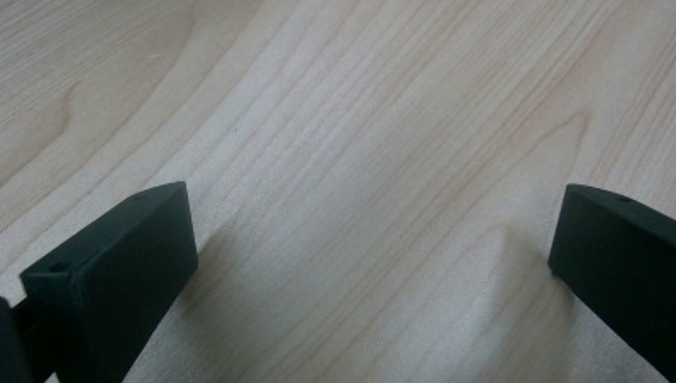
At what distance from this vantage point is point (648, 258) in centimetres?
6.8

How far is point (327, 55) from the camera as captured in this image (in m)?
0.159

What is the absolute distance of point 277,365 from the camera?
11.1cm

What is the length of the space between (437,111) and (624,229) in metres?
0.085

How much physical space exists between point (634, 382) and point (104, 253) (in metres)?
0.143

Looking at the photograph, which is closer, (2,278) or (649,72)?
(2,278)

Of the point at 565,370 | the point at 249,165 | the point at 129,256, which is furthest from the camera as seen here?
the point at 249,165

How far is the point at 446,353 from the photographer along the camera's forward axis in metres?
0.111

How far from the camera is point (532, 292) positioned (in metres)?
0.118

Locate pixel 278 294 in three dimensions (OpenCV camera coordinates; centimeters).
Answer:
(-1.9, 3.3, 11.9)

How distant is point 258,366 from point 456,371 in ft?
0.196

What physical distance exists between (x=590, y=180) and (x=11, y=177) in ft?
0.705

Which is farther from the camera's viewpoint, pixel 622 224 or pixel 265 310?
pixel 265 310

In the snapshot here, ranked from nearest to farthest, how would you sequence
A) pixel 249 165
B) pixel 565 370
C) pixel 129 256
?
pixel 129 256 → pixel 565 370 → pixel 249 165

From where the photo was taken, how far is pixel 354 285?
120 mm

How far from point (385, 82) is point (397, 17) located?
3.8cm

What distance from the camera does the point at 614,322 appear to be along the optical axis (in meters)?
0.078

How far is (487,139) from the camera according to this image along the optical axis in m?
0.141

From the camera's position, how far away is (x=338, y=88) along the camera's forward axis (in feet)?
0.497

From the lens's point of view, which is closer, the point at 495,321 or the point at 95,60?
the point at 495,321

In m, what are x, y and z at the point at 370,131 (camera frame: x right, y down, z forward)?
(0.013, -0.023, 0.143)

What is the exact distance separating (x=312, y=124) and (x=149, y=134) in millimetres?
64

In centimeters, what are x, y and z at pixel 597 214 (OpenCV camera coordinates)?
(5.7, 0.5, 7.9)
